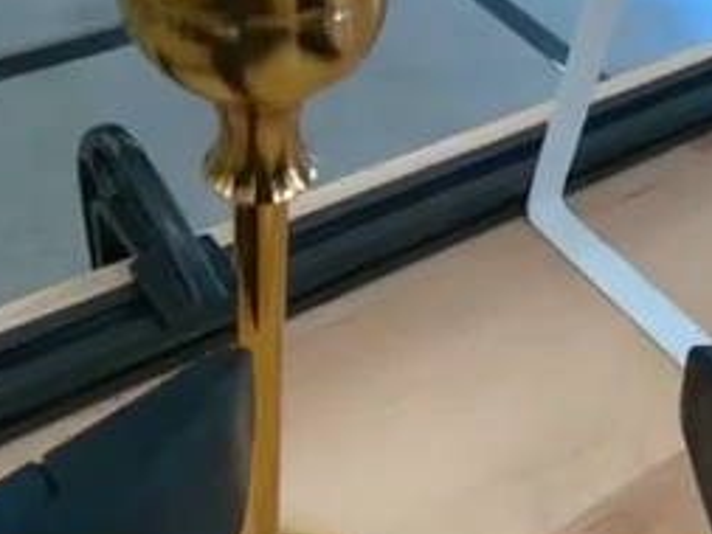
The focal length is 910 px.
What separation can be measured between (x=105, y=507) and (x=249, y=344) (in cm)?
5.5

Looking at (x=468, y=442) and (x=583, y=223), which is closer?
(x=468, y=442)

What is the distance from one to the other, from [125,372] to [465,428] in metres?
0.099

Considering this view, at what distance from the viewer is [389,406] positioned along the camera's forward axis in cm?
26.7

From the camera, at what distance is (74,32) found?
1816 millimetres

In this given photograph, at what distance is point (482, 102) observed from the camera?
1.789 metres

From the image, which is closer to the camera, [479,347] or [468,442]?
[468,442]

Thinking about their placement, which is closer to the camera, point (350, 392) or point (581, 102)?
point (350, 392)

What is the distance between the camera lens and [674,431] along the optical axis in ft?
0.873

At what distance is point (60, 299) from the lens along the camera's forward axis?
0.284 meters

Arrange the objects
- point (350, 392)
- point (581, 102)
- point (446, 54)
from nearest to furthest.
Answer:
point (350, 392) → point (581, 102) → point (446, 54)

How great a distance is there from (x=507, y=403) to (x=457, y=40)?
176.6cm

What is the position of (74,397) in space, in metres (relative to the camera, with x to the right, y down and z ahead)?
(-0.078, 0.036, 0.259)

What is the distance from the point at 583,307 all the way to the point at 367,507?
0.338 feet

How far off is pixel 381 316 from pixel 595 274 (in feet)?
0.248

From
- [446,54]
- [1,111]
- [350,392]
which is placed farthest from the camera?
[446,54]

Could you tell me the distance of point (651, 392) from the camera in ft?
0.904

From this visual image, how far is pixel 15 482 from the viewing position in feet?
0.240

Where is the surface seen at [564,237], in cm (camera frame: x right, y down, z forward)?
(7.3, -1.0, 31.7)

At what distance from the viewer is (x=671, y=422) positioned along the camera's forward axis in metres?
0.268

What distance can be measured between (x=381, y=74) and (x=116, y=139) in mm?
1603

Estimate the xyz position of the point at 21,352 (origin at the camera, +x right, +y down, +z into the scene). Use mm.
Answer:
(-92, 24, 257)

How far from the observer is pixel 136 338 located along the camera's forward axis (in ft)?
0.859
